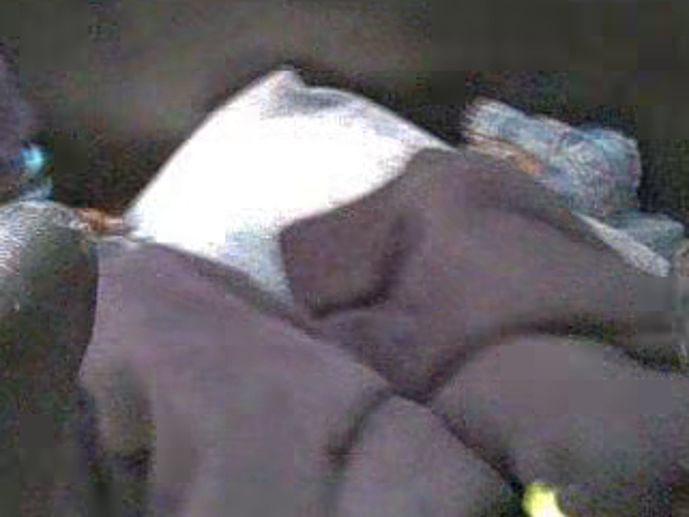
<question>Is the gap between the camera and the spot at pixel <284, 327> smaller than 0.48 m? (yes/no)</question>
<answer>yes</answer>
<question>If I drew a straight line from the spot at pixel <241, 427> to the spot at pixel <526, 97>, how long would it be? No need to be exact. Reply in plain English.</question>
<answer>A string stretched from the spot at pixel <241, 427> to the spot at pixel <526, 97> would measure 0.16 m.</answer>
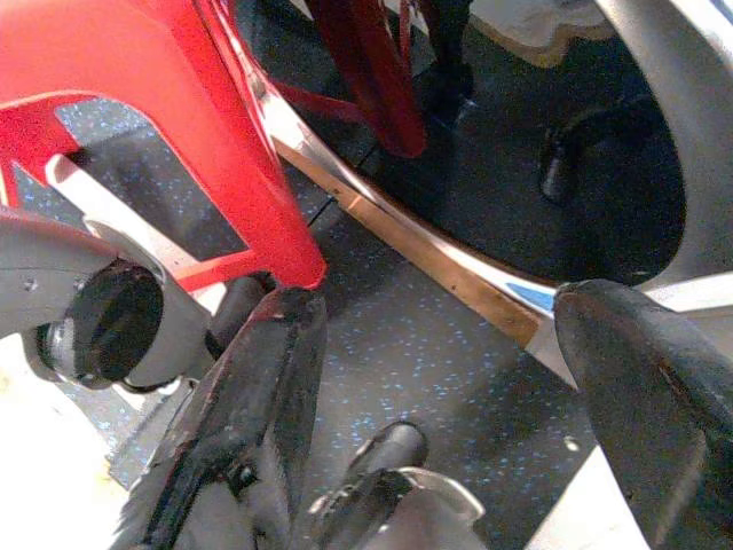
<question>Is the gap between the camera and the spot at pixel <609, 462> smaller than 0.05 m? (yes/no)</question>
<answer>no</answer>
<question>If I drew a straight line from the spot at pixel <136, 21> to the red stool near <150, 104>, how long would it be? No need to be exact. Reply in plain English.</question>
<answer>A string stretched from the spot at pixel <136, 21> to the red stool near <150, 104> would measure 0.06 m.</answer>
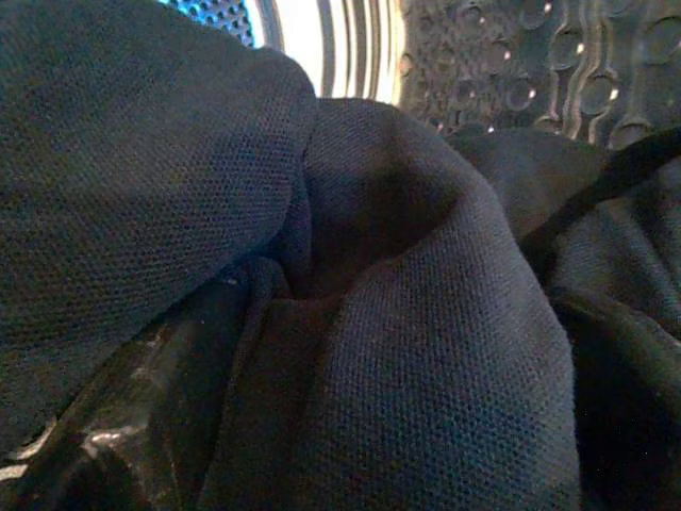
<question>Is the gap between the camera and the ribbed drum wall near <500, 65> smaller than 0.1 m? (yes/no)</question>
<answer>no</answer>
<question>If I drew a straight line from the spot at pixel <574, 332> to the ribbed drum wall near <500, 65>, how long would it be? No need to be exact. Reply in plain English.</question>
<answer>A string stretched from the spot at pixel <574, 332> to the ribbed drum wall near <500, 65> would measure 0.35 m.</answer>
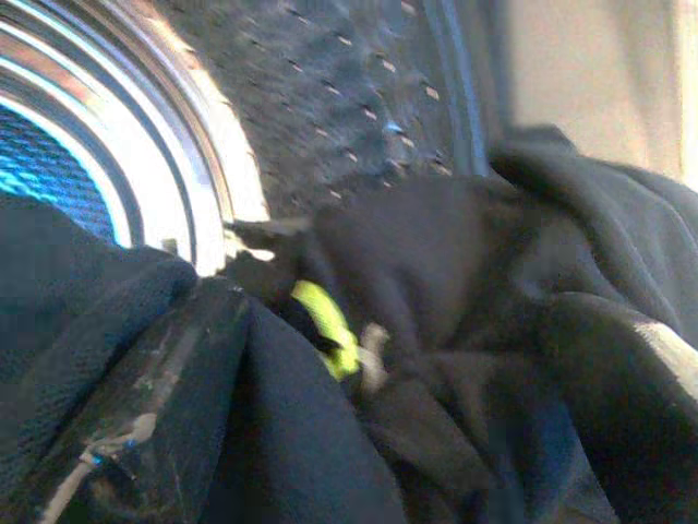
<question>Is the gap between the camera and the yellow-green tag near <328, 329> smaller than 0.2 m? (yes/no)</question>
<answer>yes</answer>
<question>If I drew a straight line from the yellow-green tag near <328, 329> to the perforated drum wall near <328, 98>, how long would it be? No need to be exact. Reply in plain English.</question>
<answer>A string stretched from the yellow-green tag near <328, 329> to the perforated drum wall near <328, 98> would measure 0.32 m.</answer>
